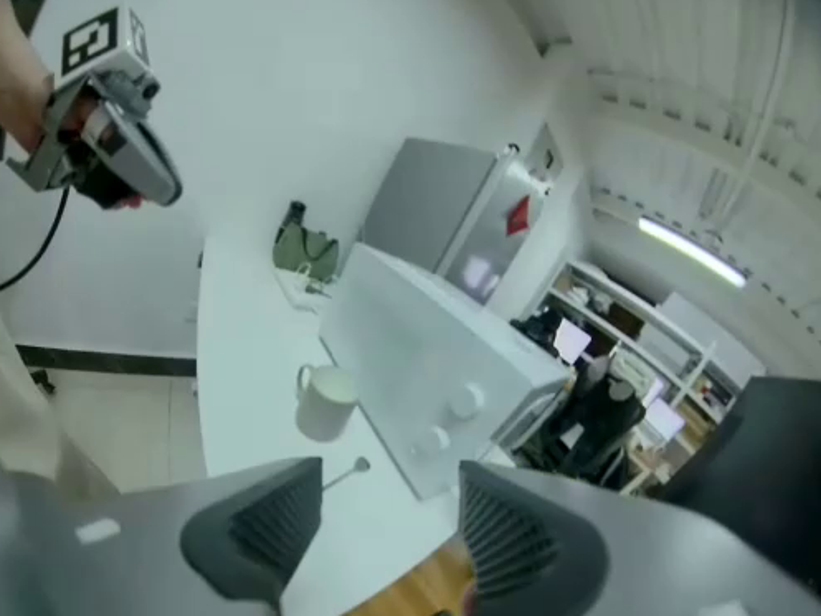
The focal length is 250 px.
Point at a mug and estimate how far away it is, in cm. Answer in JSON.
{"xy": [327, 398], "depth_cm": 32.9}
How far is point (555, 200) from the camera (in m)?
1.56
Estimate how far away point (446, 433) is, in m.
0.32
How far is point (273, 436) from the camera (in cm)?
33.2
